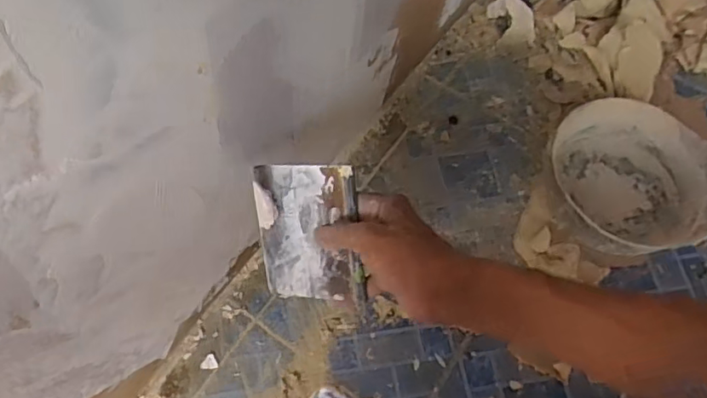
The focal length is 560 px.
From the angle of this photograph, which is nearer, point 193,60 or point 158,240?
point 193,60

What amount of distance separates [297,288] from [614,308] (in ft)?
0.836

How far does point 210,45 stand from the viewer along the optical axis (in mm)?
343

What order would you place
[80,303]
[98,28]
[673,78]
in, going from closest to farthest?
[98,28], [80,303], [673,78]

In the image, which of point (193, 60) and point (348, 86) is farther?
point (348, 86)

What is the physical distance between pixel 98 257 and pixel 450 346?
0.393 m

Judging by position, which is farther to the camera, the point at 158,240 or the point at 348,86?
the point at 348,86

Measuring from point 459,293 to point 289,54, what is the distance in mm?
224

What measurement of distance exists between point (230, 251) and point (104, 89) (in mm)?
327

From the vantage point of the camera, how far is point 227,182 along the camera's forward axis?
472mm

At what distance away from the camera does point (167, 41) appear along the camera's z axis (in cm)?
30.2

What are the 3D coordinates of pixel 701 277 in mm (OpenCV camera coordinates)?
(401, 90, 666)

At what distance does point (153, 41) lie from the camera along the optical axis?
292 millimetres

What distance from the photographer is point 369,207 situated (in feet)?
1.407

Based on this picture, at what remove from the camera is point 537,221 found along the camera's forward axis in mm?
679

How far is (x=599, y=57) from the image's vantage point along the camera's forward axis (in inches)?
30.60

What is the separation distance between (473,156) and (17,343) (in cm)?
54.8

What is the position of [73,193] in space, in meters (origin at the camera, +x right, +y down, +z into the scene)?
(-0.156, -0.003, 0.303)

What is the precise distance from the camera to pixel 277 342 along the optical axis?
608mm

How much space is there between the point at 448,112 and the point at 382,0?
0.228 meters

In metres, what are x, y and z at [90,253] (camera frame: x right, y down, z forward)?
(-0.170, 0.035, 0.352)

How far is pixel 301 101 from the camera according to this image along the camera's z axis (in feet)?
1.695

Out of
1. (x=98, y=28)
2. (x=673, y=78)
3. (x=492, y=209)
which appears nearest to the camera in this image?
(x=98, y=28)
